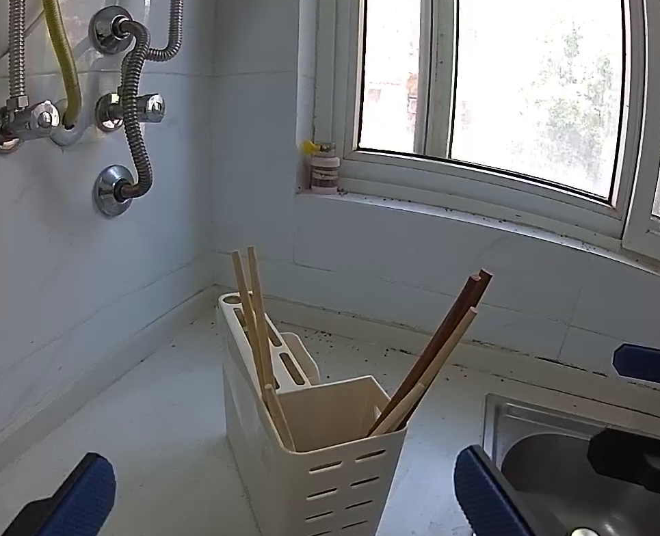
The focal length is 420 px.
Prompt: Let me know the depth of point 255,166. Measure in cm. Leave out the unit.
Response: 63.8

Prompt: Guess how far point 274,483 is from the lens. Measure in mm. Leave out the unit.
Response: 226

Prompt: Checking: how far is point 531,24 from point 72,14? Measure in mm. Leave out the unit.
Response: 637

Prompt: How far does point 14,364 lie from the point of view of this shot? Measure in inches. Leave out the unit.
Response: 13.7

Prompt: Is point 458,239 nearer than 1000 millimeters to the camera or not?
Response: yes

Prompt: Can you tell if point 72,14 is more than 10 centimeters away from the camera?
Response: yes

